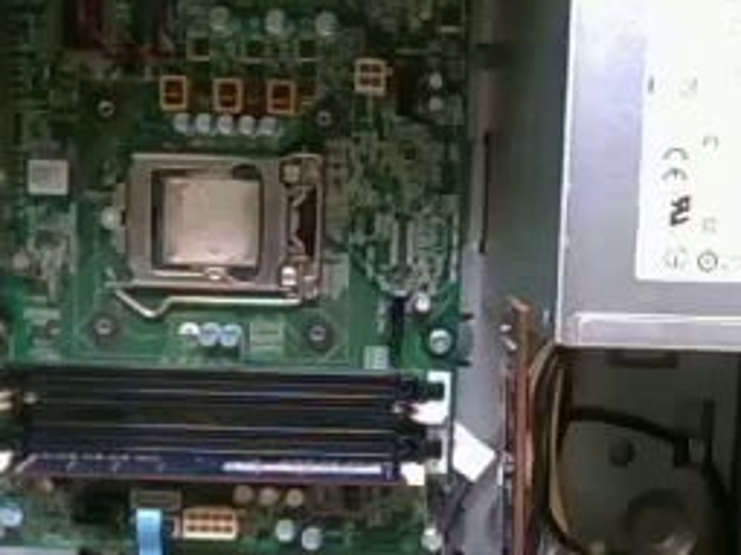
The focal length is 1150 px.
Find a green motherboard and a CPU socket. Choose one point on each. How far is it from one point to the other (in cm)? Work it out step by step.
Green motherboard: at (181, 91), depth ~ 39.0 cm
CPU socket: at (222, 225), depth ~ 39.7 cm
Difference in the image plane ~ 4.6 cm
Depth difference = 39.7 - 39.0 = 0.7 cm
Distance = sqrt(difference in the image plane**2 + depth difference**2) = sqrt(4.6**2 + 0.7**2) = 4.7 cm
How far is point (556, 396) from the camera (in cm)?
41.4
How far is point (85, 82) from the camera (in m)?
0.39
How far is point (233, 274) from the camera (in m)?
0.40
